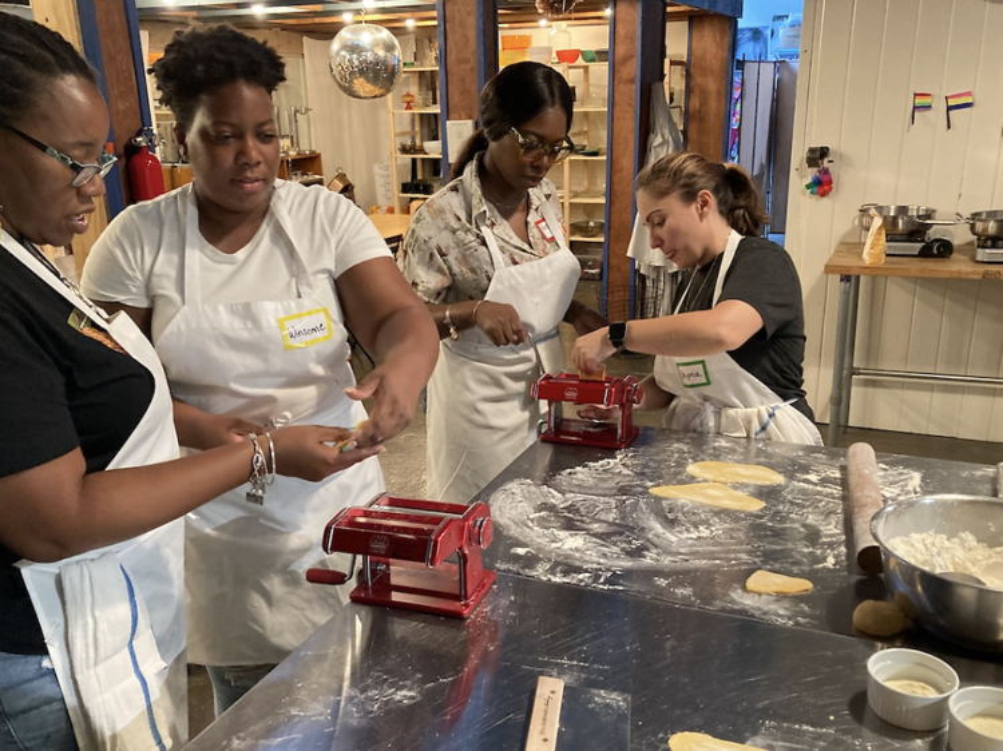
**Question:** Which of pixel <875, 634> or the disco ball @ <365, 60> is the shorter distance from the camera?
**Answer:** pixel <875, 634>

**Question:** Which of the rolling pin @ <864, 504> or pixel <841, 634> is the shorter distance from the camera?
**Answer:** pixel <841, 634>

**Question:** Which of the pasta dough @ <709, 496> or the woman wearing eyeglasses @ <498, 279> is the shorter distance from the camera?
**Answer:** the pasta dough

